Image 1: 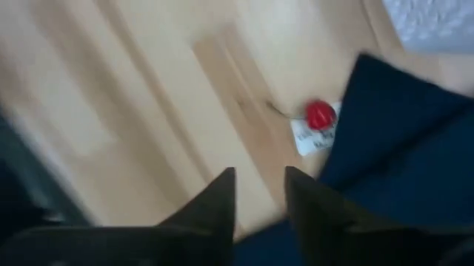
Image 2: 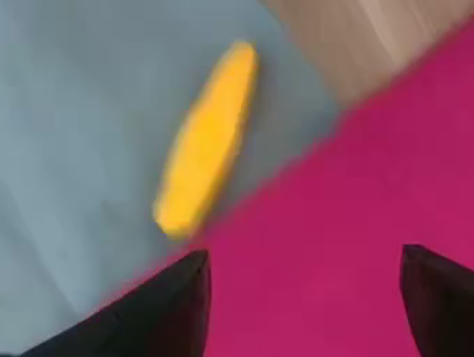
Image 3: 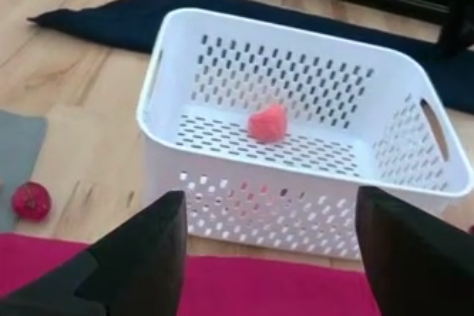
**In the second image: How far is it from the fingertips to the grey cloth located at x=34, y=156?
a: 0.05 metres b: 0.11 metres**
b

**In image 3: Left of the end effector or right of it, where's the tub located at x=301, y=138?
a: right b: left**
a

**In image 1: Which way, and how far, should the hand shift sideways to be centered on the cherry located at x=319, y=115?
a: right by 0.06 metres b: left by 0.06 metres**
a

